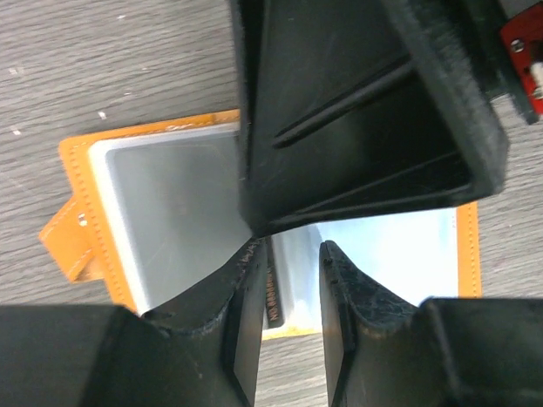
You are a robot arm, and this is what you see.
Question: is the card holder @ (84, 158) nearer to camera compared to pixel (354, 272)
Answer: No.

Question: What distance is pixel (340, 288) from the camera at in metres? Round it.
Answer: 0.09

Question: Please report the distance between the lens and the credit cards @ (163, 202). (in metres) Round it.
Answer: 0.15

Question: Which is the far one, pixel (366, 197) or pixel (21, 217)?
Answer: pixel (21, 217)

